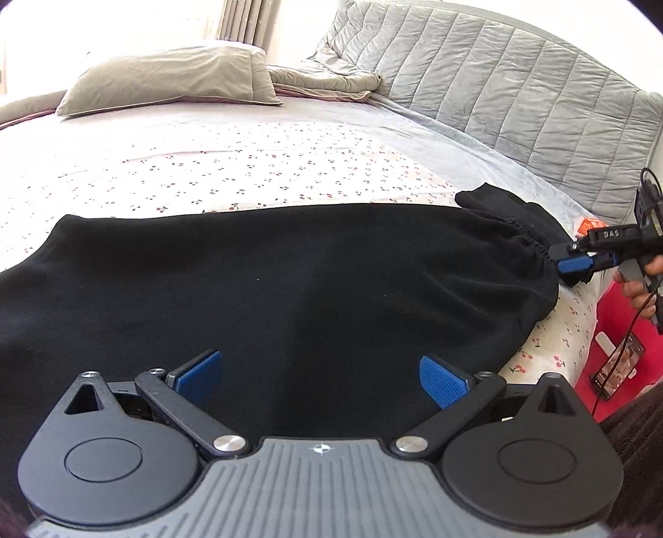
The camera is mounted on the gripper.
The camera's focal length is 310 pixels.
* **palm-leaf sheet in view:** no
